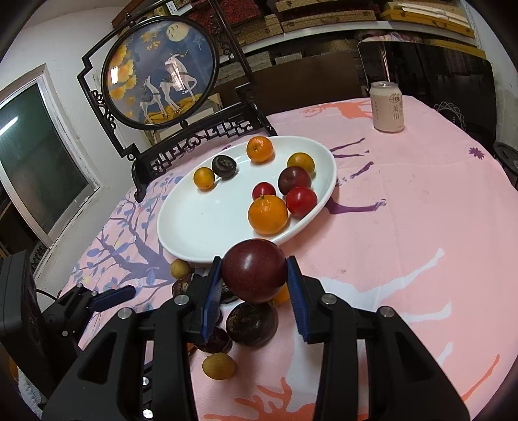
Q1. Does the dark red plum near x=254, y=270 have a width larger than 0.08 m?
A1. no

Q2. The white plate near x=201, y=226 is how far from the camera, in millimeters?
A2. 264 mm

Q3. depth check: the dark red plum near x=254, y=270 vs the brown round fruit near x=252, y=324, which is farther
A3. the brown round fruit

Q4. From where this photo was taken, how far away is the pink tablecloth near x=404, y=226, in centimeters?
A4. 15.6 cm

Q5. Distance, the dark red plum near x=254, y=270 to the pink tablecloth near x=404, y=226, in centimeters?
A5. 15.6 cm

